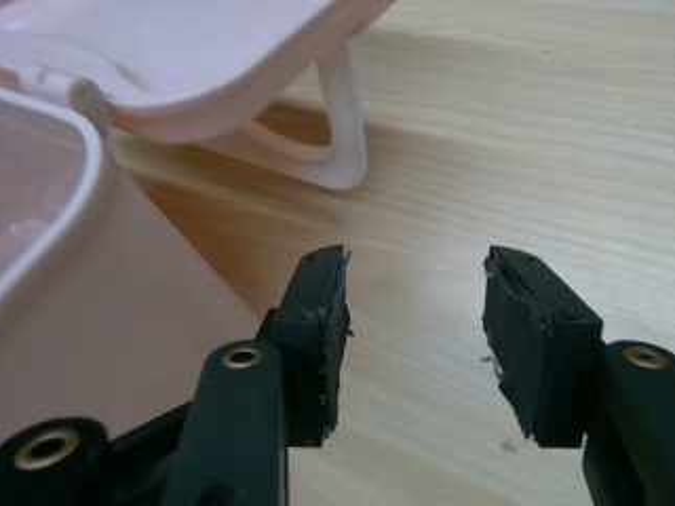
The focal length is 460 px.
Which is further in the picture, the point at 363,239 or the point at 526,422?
the point at 363,239

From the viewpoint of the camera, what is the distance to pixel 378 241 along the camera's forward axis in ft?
0.75

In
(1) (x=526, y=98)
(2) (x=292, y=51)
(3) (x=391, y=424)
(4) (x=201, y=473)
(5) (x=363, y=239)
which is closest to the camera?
(4) (x=201, y=473)

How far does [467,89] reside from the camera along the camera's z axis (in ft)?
0.87

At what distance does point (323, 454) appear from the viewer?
0.18 meters

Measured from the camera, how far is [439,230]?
0.22m

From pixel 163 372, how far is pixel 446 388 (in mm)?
113

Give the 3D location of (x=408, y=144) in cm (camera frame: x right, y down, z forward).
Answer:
(4.0, -6.1, 25.5)

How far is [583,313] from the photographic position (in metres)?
0.07

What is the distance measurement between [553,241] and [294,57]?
14.1 centimetres

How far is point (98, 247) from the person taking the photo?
0.10 m

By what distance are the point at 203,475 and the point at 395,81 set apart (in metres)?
0.27

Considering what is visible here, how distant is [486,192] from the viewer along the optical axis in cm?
22.7

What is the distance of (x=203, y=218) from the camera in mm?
262

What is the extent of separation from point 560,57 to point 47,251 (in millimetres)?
278

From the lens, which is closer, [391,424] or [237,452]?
[237,452]

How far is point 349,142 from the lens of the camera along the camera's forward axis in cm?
20.3

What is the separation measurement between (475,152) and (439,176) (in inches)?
0.96

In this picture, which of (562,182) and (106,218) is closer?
(106,218)

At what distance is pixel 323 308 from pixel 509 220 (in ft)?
0.54

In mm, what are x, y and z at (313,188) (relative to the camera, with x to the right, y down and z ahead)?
(-13, -35, 255)

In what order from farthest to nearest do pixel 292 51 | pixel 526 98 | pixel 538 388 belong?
pixel 526 98
pixel 292 51
pixel 538 388

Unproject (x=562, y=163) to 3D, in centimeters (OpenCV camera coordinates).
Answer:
(11.5, -4.6, 22.4)
